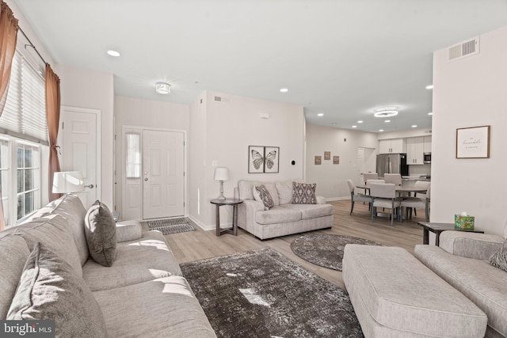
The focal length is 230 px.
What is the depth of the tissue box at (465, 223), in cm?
249.6
